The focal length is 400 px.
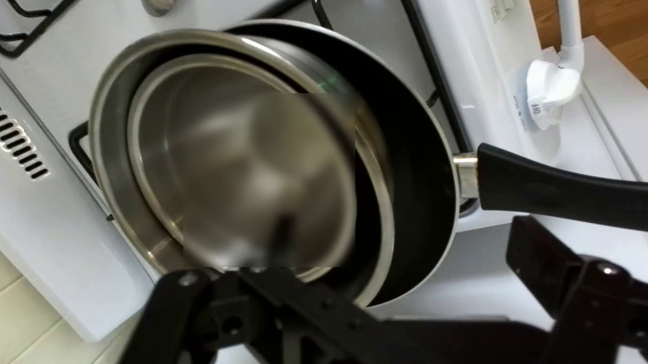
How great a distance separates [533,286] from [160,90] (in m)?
0.245

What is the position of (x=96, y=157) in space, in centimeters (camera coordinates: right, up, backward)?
(-15.6, 1.7, -27.3)

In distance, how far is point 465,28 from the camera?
11.70 inches

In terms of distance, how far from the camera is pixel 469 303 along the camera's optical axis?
40.6 cm

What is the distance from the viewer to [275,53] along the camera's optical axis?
195 millimetres

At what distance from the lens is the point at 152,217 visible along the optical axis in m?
0.313

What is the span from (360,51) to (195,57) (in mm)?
99

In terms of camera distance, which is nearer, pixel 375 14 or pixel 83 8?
pixel 375 14

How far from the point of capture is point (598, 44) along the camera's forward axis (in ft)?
3.147

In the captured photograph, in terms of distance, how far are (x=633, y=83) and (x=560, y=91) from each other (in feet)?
1.703

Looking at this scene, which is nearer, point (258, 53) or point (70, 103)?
point (258, 53)

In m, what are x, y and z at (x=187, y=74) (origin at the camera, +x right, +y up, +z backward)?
(-0.089, 0.070, -0.260)

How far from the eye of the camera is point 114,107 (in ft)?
0.854

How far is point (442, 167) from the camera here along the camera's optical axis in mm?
271

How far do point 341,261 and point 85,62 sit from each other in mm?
361

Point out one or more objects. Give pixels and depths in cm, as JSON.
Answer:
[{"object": "silver bowl", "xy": [242, 167], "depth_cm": 33.0}]

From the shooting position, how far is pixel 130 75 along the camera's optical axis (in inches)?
9.65

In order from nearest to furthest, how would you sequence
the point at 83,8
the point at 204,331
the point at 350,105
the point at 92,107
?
1. the point at 204,331
2. the point at 350,105
3. the point at 92,107
4. the point at 83,8
